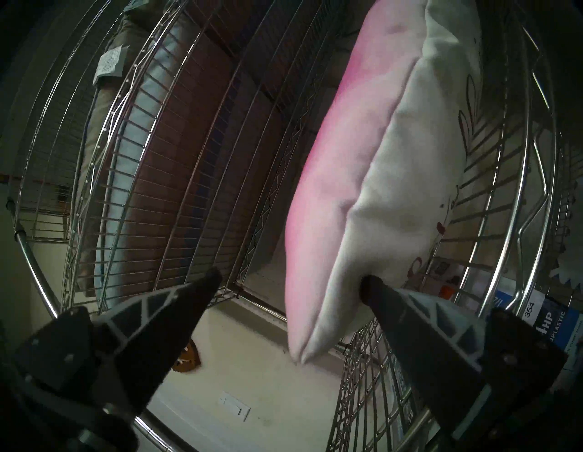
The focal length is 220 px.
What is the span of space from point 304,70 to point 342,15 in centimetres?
30.9

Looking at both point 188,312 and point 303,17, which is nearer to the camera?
point 188,312

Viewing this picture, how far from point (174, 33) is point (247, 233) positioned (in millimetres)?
449

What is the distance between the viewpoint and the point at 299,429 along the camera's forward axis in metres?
0.576

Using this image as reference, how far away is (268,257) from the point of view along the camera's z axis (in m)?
0.771

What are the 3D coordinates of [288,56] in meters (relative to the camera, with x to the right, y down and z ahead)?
(-0.005, -0.383, 0.470)

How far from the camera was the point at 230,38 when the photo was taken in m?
0.309

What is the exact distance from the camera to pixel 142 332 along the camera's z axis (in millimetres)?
63

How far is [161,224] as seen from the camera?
0.332m

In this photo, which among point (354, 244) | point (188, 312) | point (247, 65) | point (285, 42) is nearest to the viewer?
point (188, 312)

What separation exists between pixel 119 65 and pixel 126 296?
330mm

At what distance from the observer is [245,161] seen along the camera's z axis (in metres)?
0.477

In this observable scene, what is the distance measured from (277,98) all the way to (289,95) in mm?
62

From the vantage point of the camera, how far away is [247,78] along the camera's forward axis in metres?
0.385

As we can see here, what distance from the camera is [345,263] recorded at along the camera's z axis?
0.127 meters

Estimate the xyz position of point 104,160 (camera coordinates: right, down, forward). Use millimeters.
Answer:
(-185, -64, 194)

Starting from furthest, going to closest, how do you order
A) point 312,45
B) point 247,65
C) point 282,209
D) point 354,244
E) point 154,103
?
1. point 282,209
2. point 312,45
3. point 247,65
4. point 154,103
5. point 354,244

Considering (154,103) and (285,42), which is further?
(285,42)

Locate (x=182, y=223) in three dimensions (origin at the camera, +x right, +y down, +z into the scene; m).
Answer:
(-0.187, -0.001, 0.373)

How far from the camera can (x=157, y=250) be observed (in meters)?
0.344

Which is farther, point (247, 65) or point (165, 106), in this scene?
point (247, 65)

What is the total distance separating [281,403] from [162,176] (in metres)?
0.689

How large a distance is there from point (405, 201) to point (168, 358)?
144mm
